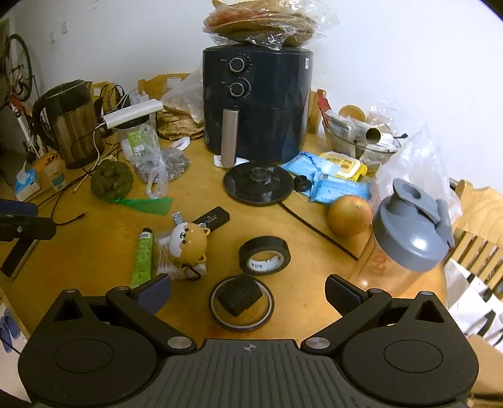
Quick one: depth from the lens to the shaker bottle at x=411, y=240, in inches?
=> roughly 6.9 in
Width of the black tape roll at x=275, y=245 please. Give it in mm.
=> roughly 68 mm
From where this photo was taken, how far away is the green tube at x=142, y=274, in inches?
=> roughly 12.8 in
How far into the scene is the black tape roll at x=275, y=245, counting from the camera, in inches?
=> roughly 11.9 in
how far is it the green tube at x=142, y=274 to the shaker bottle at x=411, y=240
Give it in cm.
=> roughly 34.9 cm
